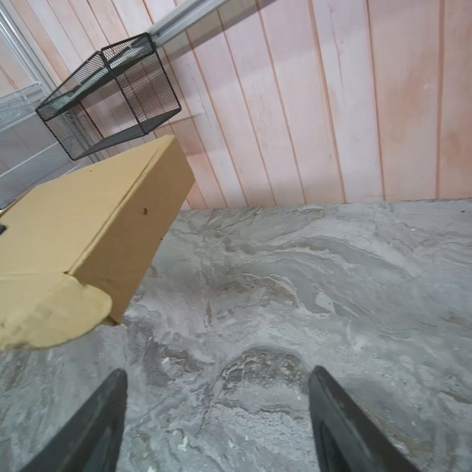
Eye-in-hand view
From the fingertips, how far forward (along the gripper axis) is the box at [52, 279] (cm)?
7.1
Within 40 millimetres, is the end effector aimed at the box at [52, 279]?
no
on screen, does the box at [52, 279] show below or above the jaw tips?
above
